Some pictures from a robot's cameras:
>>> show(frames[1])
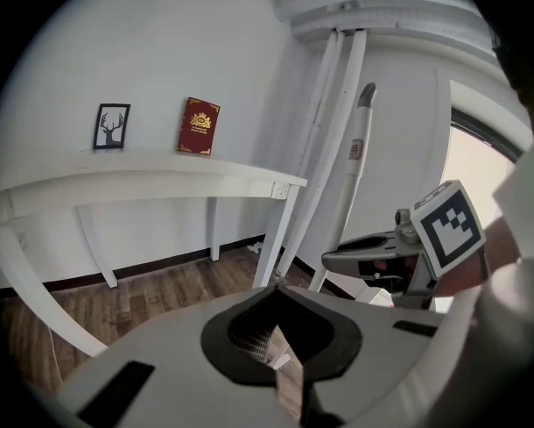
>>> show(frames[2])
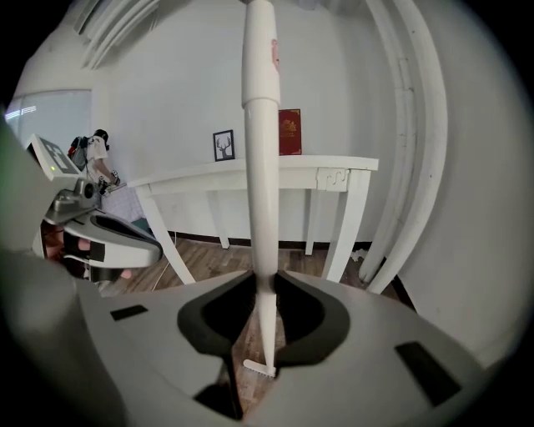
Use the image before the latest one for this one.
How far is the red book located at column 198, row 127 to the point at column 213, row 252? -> 818 mm
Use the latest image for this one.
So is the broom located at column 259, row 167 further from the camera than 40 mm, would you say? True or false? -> true
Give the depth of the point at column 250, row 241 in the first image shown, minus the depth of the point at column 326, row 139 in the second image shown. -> 584 mm
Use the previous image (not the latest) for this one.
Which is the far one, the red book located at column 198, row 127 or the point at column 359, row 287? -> the point at column 359, row 287
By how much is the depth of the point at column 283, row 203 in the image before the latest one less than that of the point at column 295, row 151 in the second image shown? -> 273 mm
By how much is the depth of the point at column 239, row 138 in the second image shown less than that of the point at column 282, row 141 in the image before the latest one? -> 267 mm
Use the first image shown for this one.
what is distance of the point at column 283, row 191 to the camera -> 388 mm
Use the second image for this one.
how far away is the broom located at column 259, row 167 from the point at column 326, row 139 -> 805 mm
